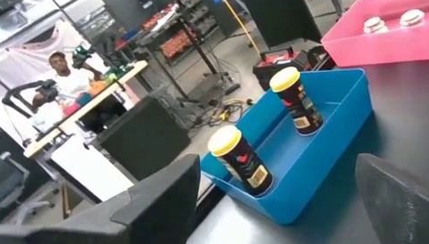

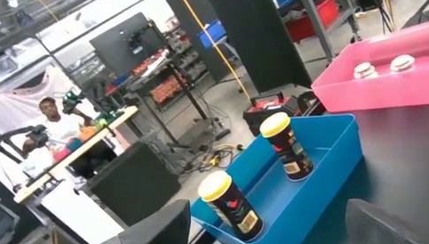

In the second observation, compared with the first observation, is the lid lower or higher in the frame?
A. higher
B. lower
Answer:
B. lower
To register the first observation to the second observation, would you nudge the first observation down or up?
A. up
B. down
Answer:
B. down
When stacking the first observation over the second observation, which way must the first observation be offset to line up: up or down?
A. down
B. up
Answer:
A. down
